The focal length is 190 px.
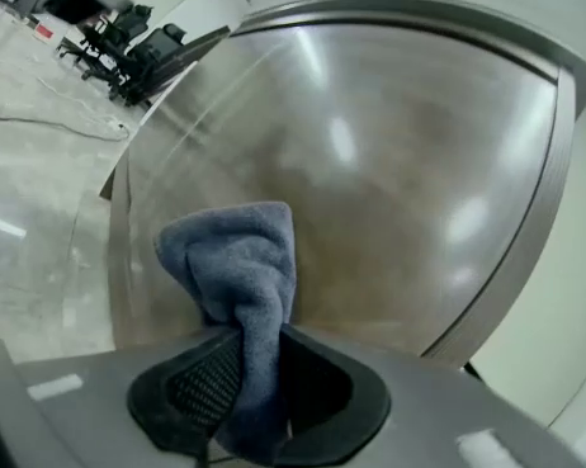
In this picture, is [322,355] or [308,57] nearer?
[322,355]

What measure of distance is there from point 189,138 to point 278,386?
12.50 inches

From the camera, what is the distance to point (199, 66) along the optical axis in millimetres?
384

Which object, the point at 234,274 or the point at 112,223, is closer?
the point at 234,274

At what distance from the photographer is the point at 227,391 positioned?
7.9cm

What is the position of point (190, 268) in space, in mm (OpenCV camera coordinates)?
(-61, 21, 103)

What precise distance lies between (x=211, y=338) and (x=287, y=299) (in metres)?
0.047

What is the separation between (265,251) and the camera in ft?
0.366

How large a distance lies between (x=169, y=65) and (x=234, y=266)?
287.7cm

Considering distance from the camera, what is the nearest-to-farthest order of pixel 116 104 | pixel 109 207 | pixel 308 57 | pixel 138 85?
pixel 308 57 < pixel 109 207 < pixel 116 104 < pixel 138 85

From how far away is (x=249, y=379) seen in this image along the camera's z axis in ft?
0.291

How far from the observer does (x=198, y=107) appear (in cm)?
27.2

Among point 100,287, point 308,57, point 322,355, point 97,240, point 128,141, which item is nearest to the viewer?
point 322,355

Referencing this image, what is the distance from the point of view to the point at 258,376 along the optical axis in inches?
3.50

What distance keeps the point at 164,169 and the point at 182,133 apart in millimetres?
70

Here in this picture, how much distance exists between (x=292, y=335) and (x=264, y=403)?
0.151ft

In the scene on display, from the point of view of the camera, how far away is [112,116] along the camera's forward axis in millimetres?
904

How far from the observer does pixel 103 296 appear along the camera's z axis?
0.287 meters

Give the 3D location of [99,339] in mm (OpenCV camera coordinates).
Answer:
(-356, 206, 223)

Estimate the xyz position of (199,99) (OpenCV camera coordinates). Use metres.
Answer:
(-0.166, -0.254, 0.284)

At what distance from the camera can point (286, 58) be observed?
0.208m

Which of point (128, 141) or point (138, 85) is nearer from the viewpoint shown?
point (128, 141)

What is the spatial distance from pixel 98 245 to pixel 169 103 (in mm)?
426
